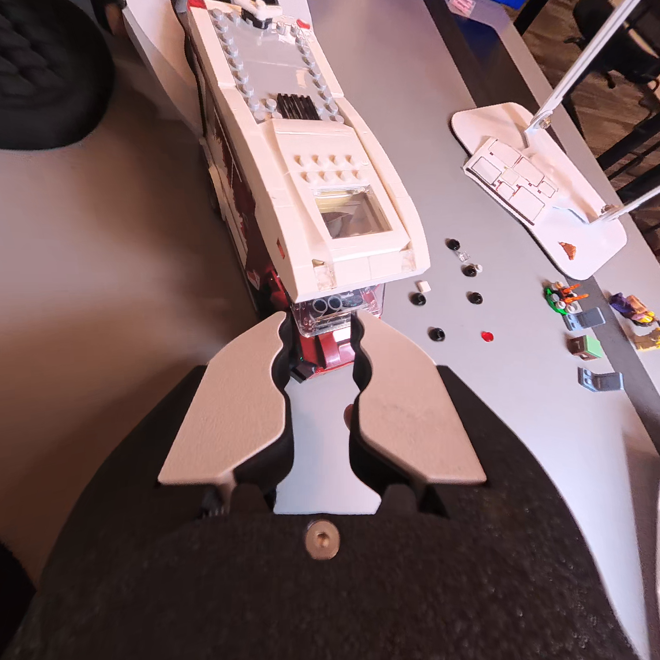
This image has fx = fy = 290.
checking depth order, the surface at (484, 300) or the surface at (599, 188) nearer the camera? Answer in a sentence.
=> Between the surface at (484, 300) and the surface at (599, 188), the lens is nearest to the surface at (484, 300).
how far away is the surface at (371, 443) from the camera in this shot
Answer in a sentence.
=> From the viewpoint of this photo, the surface at (371, 443) is 70 millimeters away.
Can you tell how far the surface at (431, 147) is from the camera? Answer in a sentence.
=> From where the picture was taken, the surface at (431, 147) is about 303 millimeters away.
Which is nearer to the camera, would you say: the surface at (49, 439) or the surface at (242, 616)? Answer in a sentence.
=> Checking the surface at (49, 439) against the surface at (242, 616), the one with less depth is the surface at (242, 616).
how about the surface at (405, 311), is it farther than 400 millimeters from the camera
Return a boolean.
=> false
